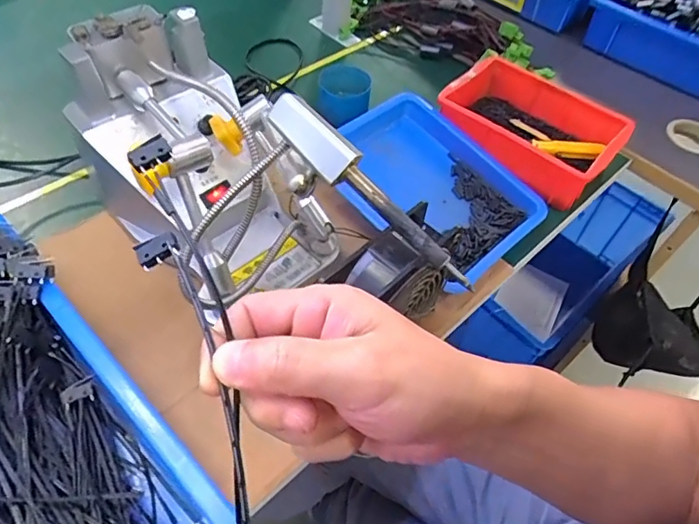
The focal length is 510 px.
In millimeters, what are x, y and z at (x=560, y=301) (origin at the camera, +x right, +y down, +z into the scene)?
(546, 102, 1315)

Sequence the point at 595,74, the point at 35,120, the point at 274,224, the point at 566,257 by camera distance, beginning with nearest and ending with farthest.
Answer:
the point at 274,224 → the point at 35,120 → the point at 595,74 → the point at 566,257

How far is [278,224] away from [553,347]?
61.5 cm

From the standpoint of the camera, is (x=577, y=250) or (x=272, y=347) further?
(x=577, y=250)

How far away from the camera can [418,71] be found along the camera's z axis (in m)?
0.72

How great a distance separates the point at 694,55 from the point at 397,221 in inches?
26.17

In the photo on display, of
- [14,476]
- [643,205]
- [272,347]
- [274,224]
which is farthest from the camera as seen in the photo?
[643,205]

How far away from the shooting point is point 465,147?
1.857ft

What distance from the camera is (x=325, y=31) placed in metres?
0.75

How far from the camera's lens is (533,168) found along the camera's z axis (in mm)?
546

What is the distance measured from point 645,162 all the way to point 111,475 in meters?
0.65

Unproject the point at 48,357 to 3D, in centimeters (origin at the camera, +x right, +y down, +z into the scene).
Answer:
(-21.9, 7.0, 37.4)

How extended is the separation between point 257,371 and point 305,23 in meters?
0.71

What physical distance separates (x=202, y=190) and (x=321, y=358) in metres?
0.31

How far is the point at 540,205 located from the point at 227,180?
1.059 ft

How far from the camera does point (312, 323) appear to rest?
0.23 m

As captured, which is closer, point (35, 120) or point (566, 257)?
point (35, 120)

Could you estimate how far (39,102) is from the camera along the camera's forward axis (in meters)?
0.62

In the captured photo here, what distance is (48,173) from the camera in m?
0.56

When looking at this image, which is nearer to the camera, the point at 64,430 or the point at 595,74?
the point at 64,430

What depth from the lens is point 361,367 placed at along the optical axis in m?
0.21

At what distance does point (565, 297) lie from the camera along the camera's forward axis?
4.304ft

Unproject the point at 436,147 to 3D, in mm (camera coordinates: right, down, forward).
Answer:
(101, -133, 587)
